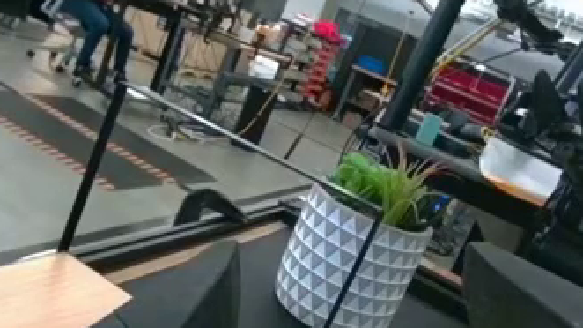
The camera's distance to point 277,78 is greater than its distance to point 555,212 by 10.5 feet.
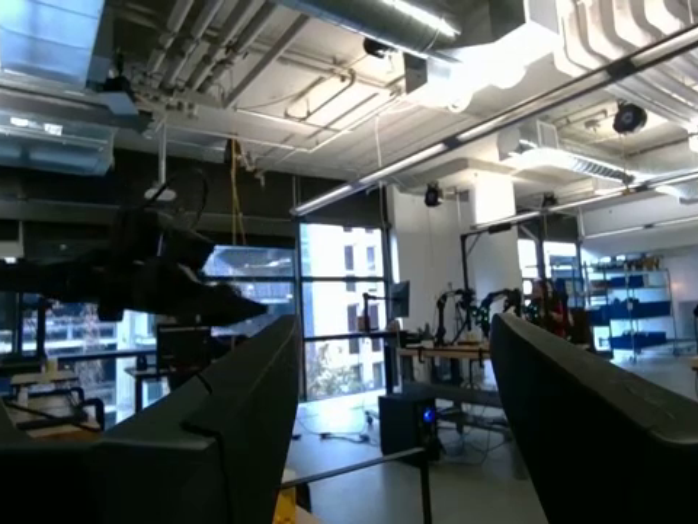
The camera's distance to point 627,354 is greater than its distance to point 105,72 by 4.8 feet.
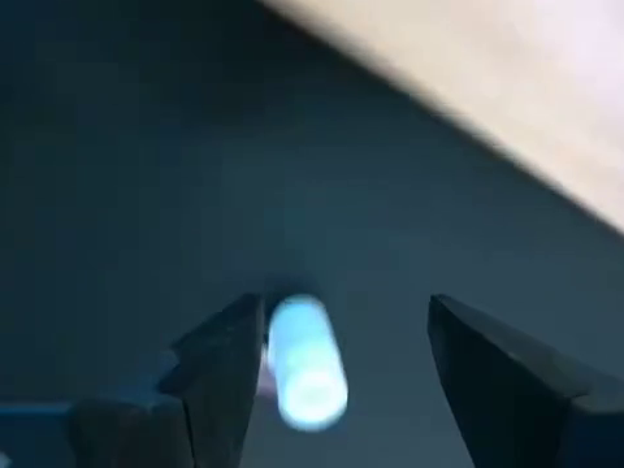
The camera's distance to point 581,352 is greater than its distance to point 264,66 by 0.3 feet.
